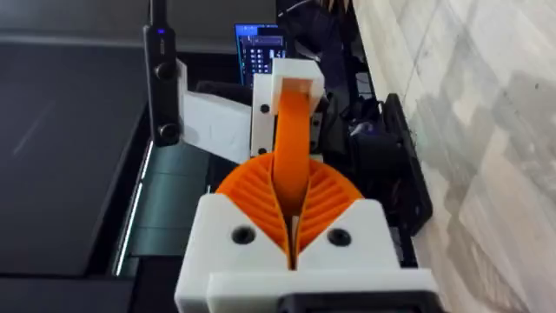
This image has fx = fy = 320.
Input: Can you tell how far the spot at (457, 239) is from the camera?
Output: 0.30 m
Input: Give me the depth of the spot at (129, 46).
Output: 3.65 m
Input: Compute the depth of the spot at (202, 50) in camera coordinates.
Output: 4.01 m
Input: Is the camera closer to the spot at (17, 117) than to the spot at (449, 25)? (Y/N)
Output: N
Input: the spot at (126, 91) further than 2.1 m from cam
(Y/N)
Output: Y
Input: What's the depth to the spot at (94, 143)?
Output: 2.95 m
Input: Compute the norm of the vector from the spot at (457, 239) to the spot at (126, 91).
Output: 3.58 m
